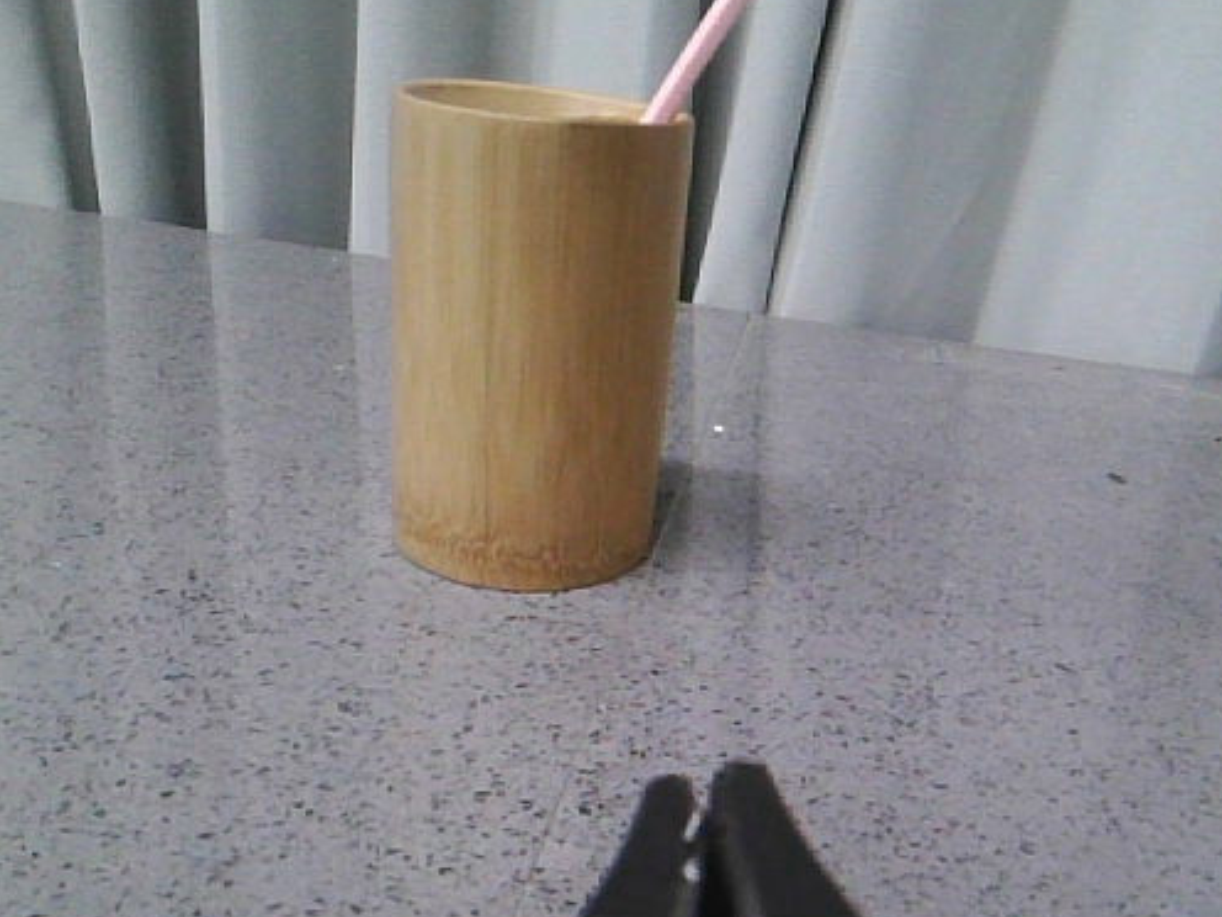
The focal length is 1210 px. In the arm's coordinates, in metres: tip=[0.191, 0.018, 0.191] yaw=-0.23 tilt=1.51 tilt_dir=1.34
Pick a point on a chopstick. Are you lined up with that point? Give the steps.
Chopstick: pixel (708, 43)
Going straight down, the gripper lands: below the picture
Offset right in the picture ≈ -0.006 m
Offset up in the picture ≈ 0.269 m
Picture right, in the arm's axes = (cos(yaw), sin(yaw)) = (cos(-0.23), sin(-0.23)) = (0.974, -0.228)
Picture up, in the arm's axes = (-sin(yaw), cos(yaw)) = (0.228, 0.974)
Move = offset right · picture right + offset up · picture up = -0.006 · (0.974, -0.228) + 0.269 · (0.228, 0.974) = (0.055, 0.263) m
Target = tip + move = (0.191, 0.018) + (0.055, 0.263) = (0.246, 0.281) m
Length of the move = √(0.055² + 0.263²) = 0.269 m
Lined up (within 0.02 m)? 0.269 ≥ 0.02, so no
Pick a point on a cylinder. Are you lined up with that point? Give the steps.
Cylinder: pixel (535, 336)
Going straight down, the gripper lands: below the picture
Offset right in the picture ≈ -0.046 m
Offset up in the picture ≈ 0.209 m
Picture right, in the arm's axes = (cos(yaw), sin(yaw)) = (cos(-0.23), sin(-0.23)) = (0.974, -0.228)
Picture up, in the arm's axes = (-sin(yaw), cos(yaw)) = (0.228, 0.974)
Move = offset right · picture right + offset up · picture up = -0.046 · (0.974, -0.228) + 0.209 · (0.228, 0.974) = (0.003, 0.214) m
Target = tip + move = (0.191, 0.018) + (0.003, 0.214) = (0.194, 0.232) m
Length of the move = √(0.003² + 0.214²) = 0.214 m
Lined up (within 0.02 m)? 0.214 ≥ 0.02, so no
